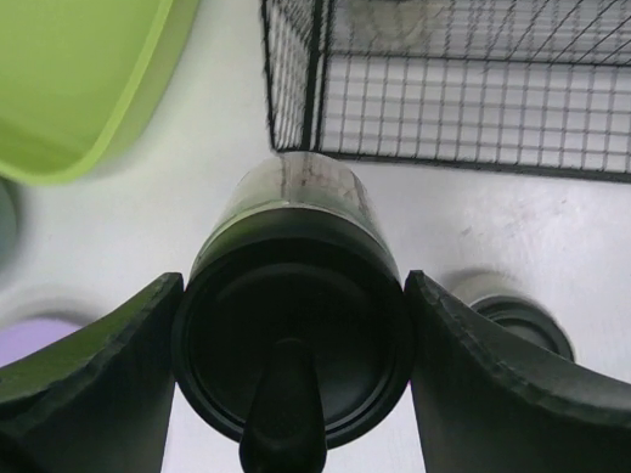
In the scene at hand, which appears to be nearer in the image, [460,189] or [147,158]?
[460,189]

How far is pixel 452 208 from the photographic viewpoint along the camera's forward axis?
393 mm

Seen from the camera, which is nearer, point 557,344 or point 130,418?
point 130,418

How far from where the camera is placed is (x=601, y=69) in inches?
14.27

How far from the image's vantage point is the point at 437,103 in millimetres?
387

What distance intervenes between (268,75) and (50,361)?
0.214 m

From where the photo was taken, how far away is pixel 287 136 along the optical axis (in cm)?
40.8

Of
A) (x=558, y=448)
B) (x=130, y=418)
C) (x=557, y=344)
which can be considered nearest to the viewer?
(x=558, y=448)

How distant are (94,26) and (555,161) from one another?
15.27 inches

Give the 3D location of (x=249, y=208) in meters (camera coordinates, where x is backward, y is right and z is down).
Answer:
(-0.143, -0.018, -0.008)

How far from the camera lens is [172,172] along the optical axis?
1.429 feet

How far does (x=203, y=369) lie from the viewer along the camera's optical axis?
0.129 metres

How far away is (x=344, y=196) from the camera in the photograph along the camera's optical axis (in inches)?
6.41

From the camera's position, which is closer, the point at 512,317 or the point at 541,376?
the point at 541,376

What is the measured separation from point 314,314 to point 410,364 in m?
0.027

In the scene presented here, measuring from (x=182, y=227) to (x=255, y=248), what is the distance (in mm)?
330

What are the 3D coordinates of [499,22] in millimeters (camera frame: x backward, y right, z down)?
(-373, 131, -153)

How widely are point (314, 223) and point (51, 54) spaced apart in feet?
1.399

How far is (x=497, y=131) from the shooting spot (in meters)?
0.382

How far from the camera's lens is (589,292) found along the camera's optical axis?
378 mm

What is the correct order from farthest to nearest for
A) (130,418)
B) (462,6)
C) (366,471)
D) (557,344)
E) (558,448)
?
(366,471) → (462,6) → (557,344) → (130,418) → (558,448)

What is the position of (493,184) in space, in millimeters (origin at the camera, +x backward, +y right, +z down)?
(-386, 129, -38)

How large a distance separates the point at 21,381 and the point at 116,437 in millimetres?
23
